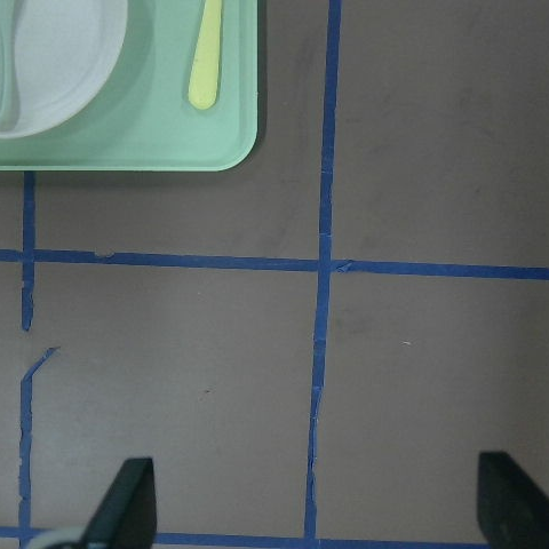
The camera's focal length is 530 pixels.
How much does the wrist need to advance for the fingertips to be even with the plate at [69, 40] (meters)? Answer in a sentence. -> The along-axis distance from the fingertips to the plate at [69, 40] works out to 0.284 m.
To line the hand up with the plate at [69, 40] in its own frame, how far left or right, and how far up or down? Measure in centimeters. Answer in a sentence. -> To center the plate at [69, 40] on the tool axis, the gripper moves 17.7 cm left and 21.8 cm up.
